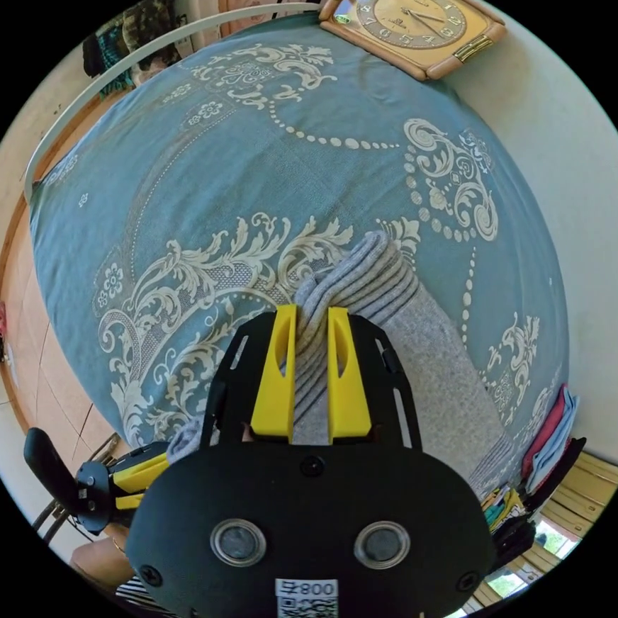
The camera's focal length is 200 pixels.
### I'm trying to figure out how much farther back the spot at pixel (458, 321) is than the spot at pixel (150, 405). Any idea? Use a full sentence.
The depth of the spot at pixel (458, 321) minus the depth of the spot at pixel (150, 405) comes out to 57 millimetres.

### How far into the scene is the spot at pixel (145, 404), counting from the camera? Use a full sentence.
Along the camera's viewing axis, the spot at pixel (145, 404) is 165 millimetres out.

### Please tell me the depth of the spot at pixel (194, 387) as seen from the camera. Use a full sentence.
The spot at pixel (194, 387) is at a depth of 176 millimetres.

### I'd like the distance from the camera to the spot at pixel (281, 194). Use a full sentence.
Relative to the camera, the spot at pixel (281, 194) sits at a depth of 192 millimetres.

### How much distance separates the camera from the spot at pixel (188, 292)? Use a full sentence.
In this image, the depth of the spot at pixel (188, 292) is roughly 180 millimetres.

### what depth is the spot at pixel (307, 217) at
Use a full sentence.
The camera depth at the spot at pixel (307, 217) is 194 millimetres.

